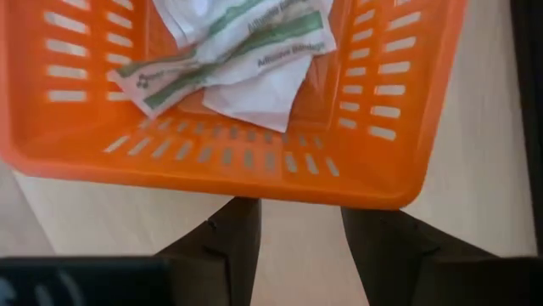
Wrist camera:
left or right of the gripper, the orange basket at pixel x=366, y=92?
Pretty sure it's right.
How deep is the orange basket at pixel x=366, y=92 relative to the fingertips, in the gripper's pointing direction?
Estimated 0.9 cm.
